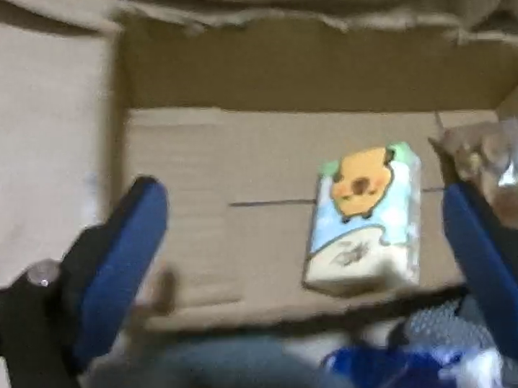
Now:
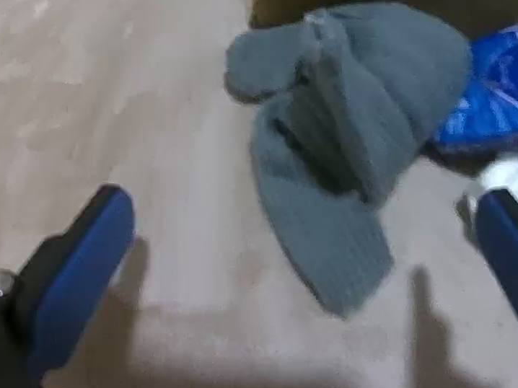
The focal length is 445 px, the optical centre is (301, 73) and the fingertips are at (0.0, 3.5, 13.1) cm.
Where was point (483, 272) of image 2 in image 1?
out of view
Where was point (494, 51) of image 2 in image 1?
[387, 377]
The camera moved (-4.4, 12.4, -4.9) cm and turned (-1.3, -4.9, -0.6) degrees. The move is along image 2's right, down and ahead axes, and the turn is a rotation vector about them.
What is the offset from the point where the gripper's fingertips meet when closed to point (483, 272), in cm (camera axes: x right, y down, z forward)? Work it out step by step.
Same point in image 1: out of view, so can't triangulate
Estimated depth ≈ 15.4 cm
Right of the camera ≈ 7.3 cm
Down from the camera ≈ 8.0 cm
From the fingertips = (right, down, depth) − fingertips = (7.3, 8.0, 15.4) − (0.0, 3.5, 13.1) = (7.3, 4.5, 2.3) cm
Would the fingertips close on that exact spot? no
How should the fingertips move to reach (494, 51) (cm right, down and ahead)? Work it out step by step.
Same point in image 1: (387, 377)
Lens distortion: too large to triangulate
Estimated depth ≈ 18.6 cm
Right of the camera ≈ 8.7 cm
Down from the camera ≈ -1.0 cm
From the fingertips = (right, down, depth) − fingertips = (8.7, -1.0, 18.6) − (0.0, 3.5, 13.1) = (8.7, -4.5, 5.5) cm
Would the fingertips close on that exact spot? no
